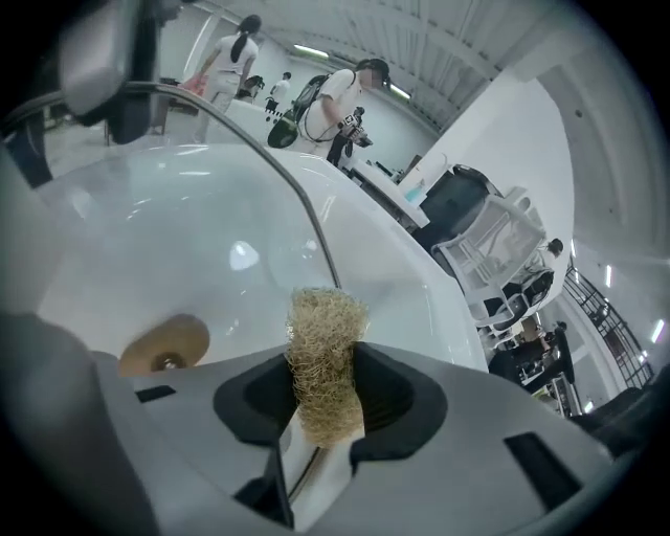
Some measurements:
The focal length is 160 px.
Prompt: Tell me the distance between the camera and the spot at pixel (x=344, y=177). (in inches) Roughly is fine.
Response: roughly 11 inches

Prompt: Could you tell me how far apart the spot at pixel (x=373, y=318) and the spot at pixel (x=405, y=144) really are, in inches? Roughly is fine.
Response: roughly 195 inches

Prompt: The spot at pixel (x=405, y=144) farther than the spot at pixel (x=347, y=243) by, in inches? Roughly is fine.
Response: roughly 125 inches

